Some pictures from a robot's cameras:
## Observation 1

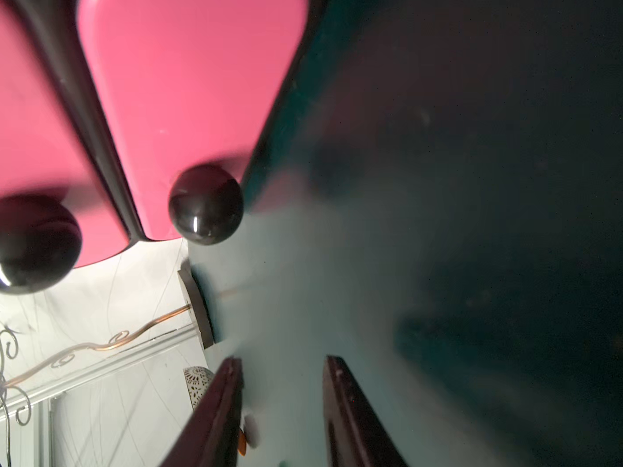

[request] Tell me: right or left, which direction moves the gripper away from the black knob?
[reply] Right.
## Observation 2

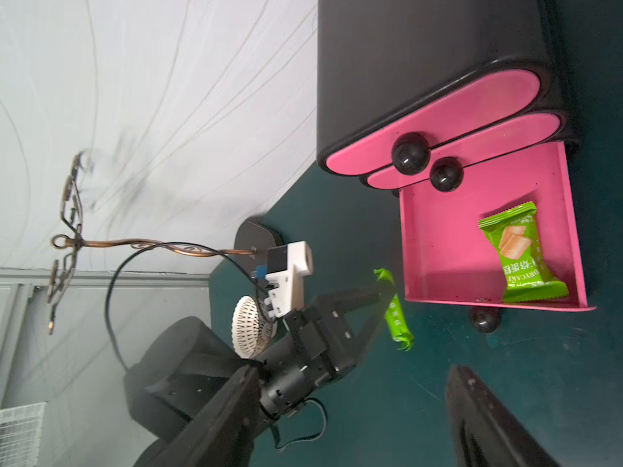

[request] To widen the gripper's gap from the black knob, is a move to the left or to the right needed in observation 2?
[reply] Left.
